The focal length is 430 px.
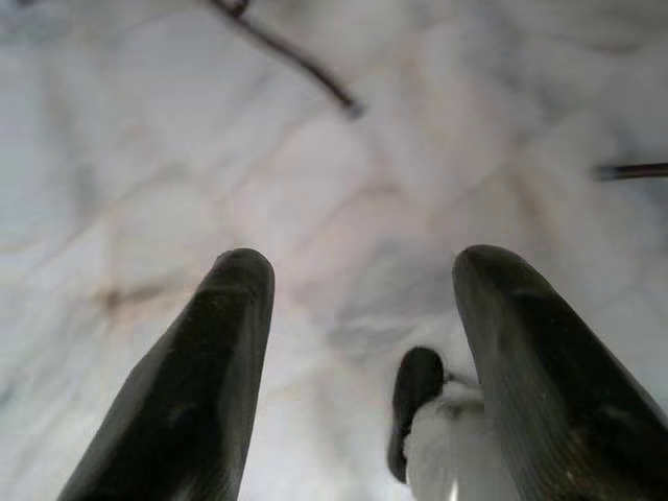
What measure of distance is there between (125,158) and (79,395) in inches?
16.67

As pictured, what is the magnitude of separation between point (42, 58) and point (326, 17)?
56.4 cm

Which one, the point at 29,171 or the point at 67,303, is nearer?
the point at 67,303

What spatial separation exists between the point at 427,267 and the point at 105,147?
2.096 ft

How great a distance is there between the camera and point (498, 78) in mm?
828

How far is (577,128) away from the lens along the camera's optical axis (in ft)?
2.70

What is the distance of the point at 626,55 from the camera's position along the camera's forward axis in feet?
2.77

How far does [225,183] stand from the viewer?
759mm

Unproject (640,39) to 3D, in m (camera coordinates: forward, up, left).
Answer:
(0.851, 0.426, -0.605)

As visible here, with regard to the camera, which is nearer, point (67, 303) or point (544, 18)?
point (67, 303)

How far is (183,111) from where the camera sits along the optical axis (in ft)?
2.66

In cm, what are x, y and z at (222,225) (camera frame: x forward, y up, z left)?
(72.7, 4.2, 19.9)

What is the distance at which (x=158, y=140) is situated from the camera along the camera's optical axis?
2.625ft

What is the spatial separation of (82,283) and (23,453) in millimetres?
266

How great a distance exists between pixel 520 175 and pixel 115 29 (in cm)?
84.2

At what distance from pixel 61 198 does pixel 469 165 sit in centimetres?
76.1

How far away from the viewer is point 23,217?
0.77 metres

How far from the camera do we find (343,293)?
0.69 m

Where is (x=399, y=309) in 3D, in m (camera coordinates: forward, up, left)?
(0.688, -0.095, -0.097)

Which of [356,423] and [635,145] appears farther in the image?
[635,145]

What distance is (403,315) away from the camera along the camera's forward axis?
0.69 m
